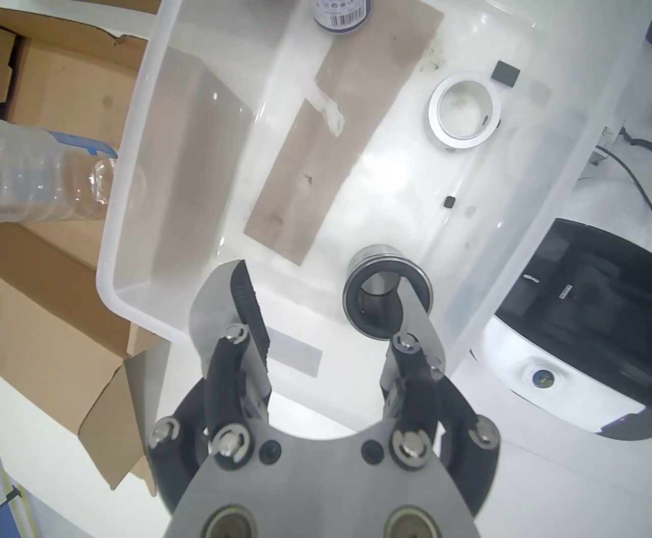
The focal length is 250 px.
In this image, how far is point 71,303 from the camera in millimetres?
205

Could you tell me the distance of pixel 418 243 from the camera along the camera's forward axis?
19.5 cm

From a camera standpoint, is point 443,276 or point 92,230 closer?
point 443,276

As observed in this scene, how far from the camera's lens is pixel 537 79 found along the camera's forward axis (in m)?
0.16

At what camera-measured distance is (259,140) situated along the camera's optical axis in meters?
0.20

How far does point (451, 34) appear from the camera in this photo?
15.9 centimetres

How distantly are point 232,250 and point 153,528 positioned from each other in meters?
0.50

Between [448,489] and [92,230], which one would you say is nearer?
[448,489]

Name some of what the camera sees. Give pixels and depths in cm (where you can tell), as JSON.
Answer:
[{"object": "white ring", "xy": [438, 116]}, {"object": "brown paper strip", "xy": [326, 137], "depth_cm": 18.8}]

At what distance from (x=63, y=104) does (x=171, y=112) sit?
0.707 ft

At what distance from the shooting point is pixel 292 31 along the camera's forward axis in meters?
0.17

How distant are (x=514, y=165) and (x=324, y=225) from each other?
0.15 m

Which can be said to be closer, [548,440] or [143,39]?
[143,39]

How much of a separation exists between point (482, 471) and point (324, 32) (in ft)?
0.86

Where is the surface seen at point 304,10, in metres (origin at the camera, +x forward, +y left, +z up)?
(0.169, 0.012, 0.201)

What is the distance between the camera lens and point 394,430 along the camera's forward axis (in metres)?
0.06

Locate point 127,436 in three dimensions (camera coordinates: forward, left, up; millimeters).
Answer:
(241, 205, -166)

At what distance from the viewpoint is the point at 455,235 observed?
0.19 m
